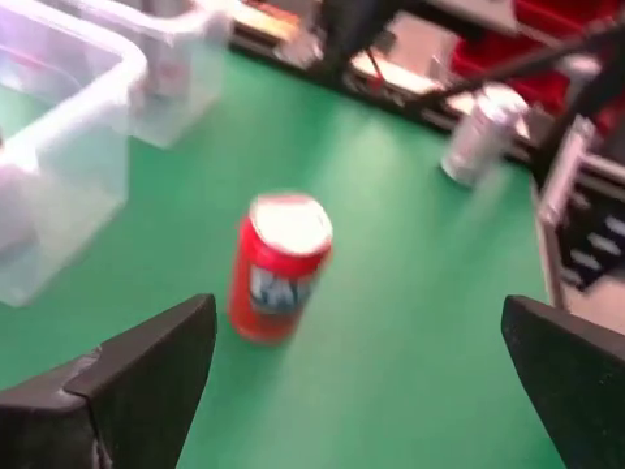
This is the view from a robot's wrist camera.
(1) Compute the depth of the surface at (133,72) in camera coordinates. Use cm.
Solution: 31.2 cm.
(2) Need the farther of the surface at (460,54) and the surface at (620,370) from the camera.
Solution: The surface at (460,54) is more distant.
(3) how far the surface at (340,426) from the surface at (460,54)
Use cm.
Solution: roughly 250.4 cm
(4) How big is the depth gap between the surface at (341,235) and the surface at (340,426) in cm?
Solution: Around 13.8 cm, I think.
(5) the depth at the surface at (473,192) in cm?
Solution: 58.0 cm from the camera.
